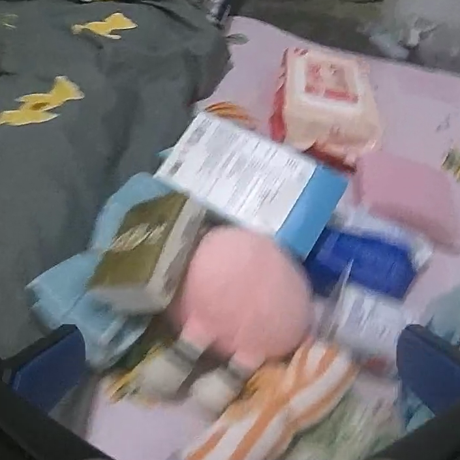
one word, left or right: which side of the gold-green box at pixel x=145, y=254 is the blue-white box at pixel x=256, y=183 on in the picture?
right

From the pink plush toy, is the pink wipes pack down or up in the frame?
up

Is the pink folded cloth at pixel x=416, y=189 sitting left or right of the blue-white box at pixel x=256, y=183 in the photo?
right

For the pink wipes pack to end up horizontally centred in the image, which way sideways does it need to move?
left

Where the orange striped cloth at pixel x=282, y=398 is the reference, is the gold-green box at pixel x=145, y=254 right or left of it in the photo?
left

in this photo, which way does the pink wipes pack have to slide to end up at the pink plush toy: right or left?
left

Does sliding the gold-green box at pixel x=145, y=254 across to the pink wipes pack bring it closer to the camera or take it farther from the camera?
farther

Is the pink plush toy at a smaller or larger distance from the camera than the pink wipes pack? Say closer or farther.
closer

